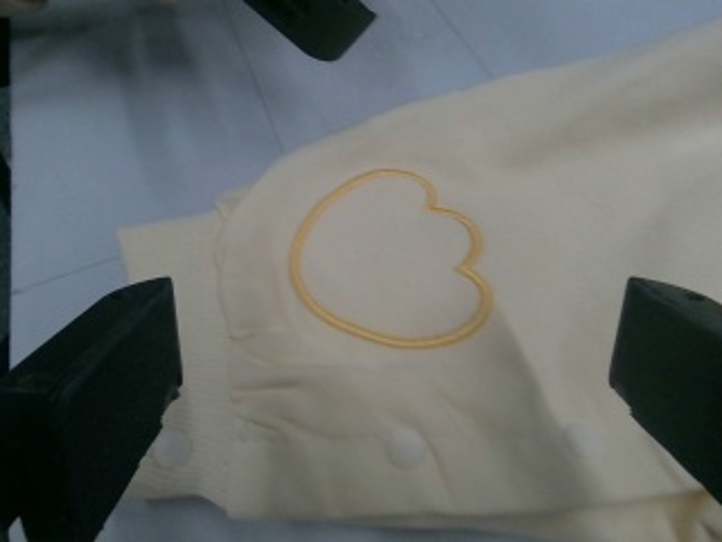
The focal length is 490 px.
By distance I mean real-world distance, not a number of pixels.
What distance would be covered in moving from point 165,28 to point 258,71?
5.9 cm

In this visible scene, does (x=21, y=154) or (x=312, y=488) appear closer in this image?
(x=312, y=488)

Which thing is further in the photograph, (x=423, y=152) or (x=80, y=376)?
(x=423, y=152)

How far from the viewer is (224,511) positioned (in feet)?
0.427

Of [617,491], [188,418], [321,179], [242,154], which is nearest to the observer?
[617,491]

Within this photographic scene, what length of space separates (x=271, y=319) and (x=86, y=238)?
9.0cm

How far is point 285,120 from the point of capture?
201mm

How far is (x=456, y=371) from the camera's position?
5.10 inches

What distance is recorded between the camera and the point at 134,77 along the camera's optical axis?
0.218 m

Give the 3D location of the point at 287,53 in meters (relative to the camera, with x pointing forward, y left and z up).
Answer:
(0.220, 0.033, 0.099)

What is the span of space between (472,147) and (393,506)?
4.50 inches

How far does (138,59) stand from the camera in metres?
0.224

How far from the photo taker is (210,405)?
0.135 metres

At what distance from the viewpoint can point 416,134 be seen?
16.8 cm

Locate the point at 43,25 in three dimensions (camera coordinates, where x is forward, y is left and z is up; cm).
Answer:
(23.9, 15.9, 12.2)

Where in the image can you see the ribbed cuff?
(188, 339)

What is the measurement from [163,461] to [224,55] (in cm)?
17.6

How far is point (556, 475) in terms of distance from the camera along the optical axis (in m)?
0.115
